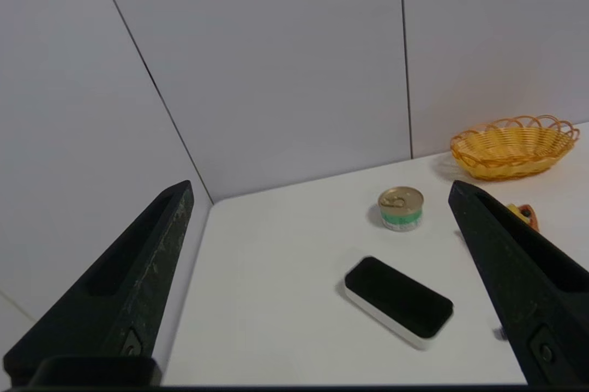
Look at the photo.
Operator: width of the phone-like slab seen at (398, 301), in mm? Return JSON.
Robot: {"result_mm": 63}
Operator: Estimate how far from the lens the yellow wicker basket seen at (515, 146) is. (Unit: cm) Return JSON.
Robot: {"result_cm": 56.0}
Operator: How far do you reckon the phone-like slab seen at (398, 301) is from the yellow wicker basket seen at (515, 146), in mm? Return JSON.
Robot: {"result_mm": 354}
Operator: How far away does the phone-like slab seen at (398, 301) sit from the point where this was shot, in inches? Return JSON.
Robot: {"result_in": 15.5}
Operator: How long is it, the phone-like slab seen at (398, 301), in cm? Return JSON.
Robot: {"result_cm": 12.2}
